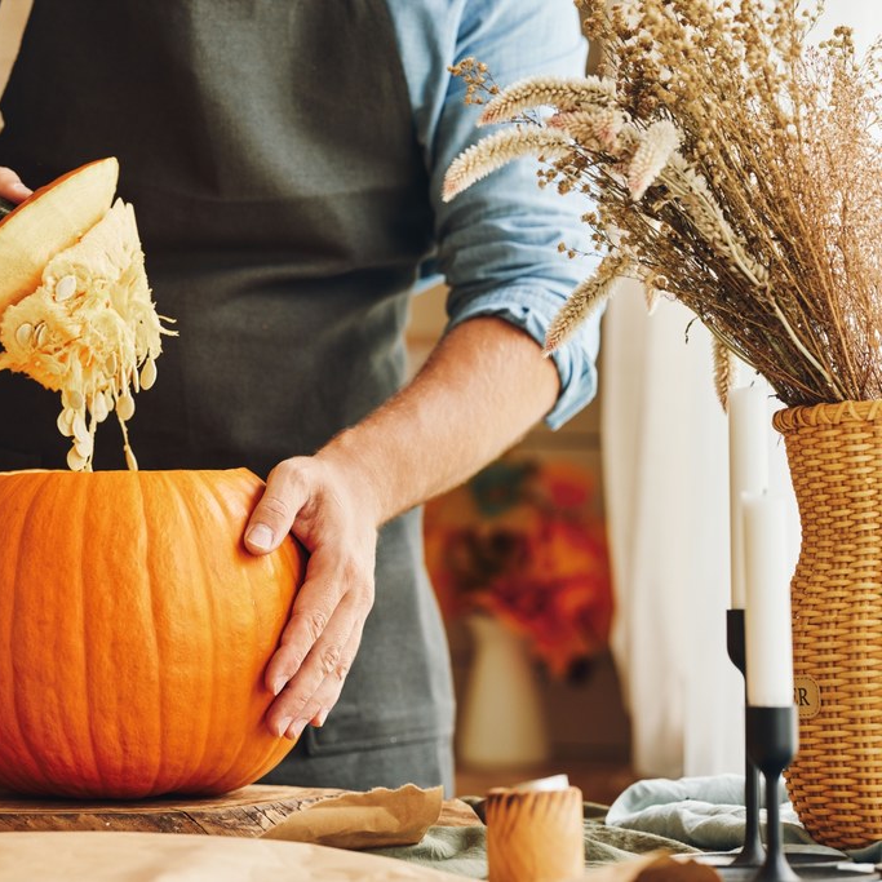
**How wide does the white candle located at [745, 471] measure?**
I'd say 0.02 meters.

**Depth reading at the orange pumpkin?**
Around 1.32 meters.

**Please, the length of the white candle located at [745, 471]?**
I make the white candle located at [745, 471] about 0.13 meters.

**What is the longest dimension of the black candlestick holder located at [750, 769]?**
Somewhere around 0.14 meters.

